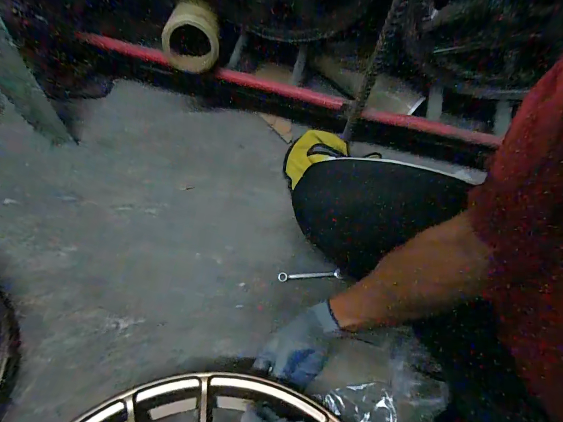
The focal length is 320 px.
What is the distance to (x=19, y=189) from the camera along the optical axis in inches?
26.43

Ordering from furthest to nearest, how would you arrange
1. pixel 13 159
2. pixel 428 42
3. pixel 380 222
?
pixel 13 159 → pixel 428 42 → pixel 380 222

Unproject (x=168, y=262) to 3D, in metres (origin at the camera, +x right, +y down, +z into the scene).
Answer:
(-0.236, 0.108, 0.668)

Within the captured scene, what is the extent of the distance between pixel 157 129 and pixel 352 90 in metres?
0.45

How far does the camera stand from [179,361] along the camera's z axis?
605 mm

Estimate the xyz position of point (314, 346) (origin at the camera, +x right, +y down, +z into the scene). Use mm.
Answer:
(46, 188, 442)

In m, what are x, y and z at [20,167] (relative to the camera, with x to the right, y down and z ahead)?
(-0.552, -0.091, 0.674)

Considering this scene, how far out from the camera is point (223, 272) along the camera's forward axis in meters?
0.66

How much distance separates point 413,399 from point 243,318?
1.122 ft

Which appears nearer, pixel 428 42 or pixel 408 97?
pixel 428 42

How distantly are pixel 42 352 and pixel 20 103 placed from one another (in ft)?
1.64

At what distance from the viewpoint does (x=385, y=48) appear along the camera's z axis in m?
0.57

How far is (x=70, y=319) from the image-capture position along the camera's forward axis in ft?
2.06

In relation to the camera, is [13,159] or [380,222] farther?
[13,159]

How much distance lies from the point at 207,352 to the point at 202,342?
20mm

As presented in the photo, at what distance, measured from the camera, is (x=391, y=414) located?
0.57 metres

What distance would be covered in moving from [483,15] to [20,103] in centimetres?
88.0

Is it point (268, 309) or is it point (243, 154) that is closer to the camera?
point (268, 309)

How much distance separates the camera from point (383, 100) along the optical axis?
2.288 feet

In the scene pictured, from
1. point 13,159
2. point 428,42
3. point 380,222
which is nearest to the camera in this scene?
point 380,222

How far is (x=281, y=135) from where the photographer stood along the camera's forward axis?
0.75m

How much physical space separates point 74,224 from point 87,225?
2.6 centimetres

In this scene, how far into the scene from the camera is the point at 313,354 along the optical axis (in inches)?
17.70
